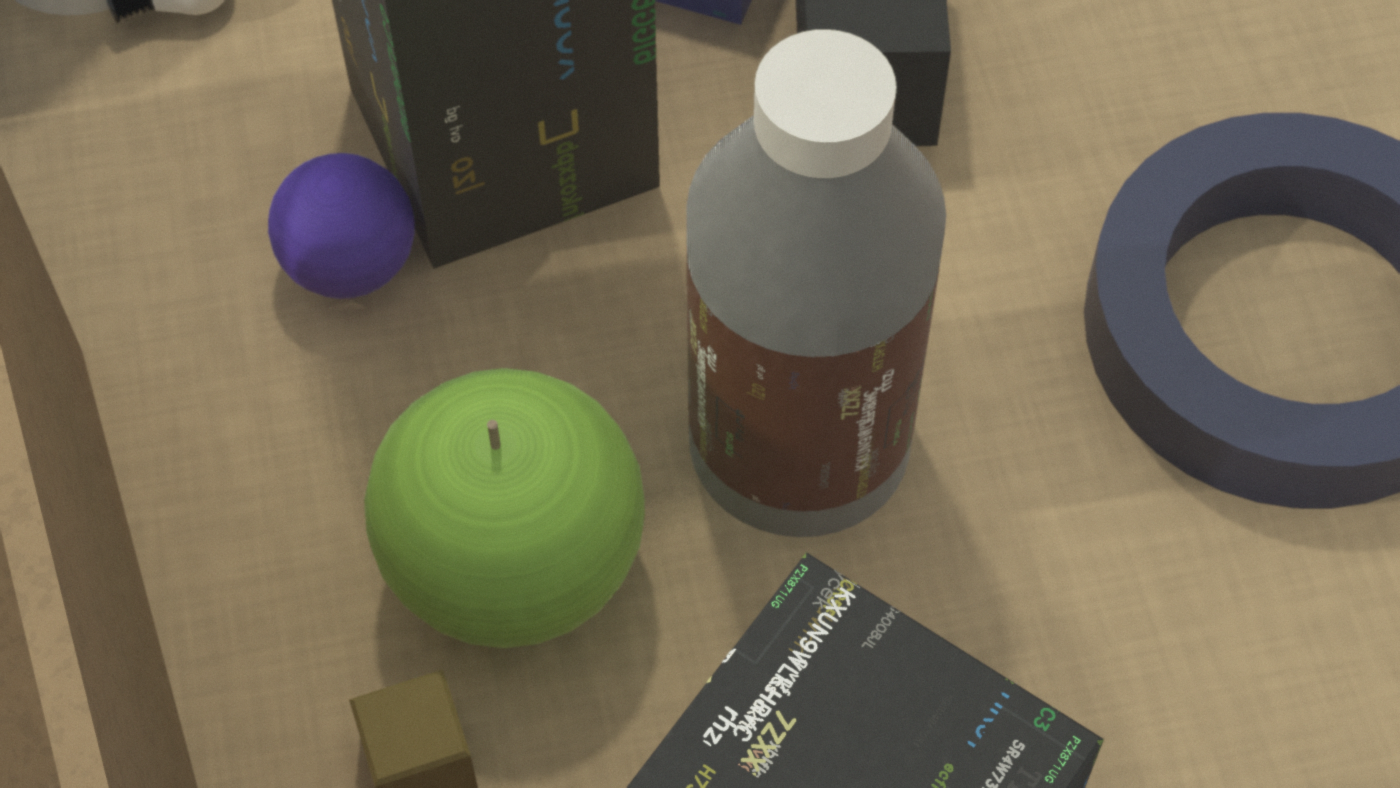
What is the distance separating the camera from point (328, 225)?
2.059 ft

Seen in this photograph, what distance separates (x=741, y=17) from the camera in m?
0.70

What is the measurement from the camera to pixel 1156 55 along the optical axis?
0.70 metres

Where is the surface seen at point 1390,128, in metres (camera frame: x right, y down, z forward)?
(0.201, -0.077, 0.688)

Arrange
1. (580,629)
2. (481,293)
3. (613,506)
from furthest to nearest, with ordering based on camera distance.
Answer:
(481,293), (580,629), (613,506)

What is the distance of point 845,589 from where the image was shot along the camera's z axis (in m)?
0.44

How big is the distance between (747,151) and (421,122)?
0.12 meters

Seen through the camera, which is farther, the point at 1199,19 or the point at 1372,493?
the point at 1199,19

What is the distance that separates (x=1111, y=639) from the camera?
23.89 inches

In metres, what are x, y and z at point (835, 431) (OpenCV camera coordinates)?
(0.033, 0.009, 0.573)

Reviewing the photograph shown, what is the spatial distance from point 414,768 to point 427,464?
7.3 cm

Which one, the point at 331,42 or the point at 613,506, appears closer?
the point at 613,506

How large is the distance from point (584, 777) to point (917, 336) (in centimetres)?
13.9

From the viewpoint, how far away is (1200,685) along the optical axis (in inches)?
23.64

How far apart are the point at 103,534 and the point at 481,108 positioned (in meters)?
0.15

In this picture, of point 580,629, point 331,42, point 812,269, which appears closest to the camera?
point 812,269

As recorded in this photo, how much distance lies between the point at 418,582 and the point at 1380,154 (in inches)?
11.53

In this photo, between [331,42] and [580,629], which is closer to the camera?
[580,629]

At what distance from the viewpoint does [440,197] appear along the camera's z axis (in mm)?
636

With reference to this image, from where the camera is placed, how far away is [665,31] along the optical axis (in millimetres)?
707

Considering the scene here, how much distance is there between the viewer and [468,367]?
25.51 inches

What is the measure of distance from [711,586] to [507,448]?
8.1cm

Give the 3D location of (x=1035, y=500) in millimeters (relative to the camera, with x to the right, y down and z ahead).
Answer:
(89, 28, 627)
